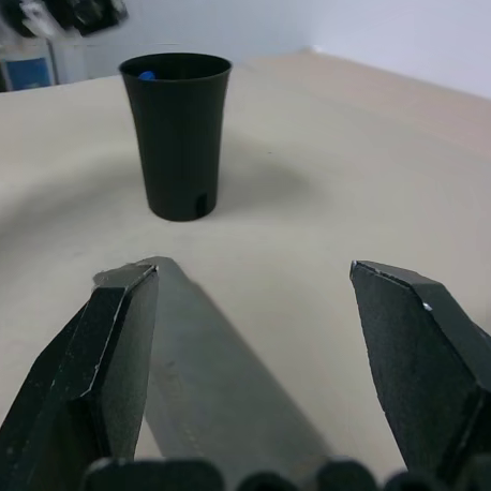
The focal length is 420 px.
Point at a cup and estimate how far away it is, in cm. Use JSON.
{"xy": [177, 136], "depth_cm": 29.2}
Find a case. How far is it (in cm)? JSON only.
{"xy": [222, 395], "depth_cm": 20.3}
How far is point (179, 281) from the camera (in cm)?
27.4
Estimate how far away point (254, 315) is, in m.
0.25
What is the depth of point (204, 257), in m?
0.30
